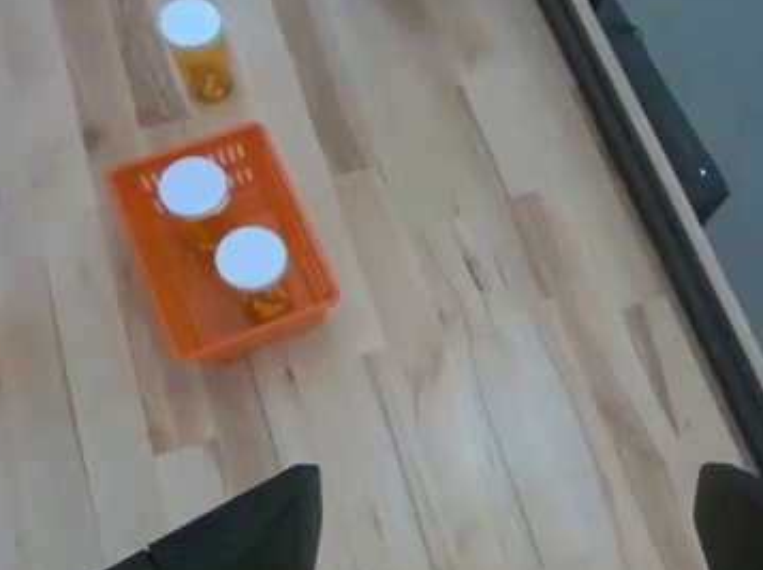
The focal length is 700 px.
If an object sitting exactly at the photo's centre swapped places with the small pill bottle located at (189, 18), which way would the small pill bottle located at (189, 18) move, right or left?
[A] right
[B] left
[A]
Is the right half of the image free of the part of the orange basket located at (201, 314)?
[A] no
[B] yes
[B]
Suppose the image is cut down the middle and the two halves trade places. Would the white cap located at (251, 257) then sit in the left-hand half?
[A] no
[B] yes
[A]
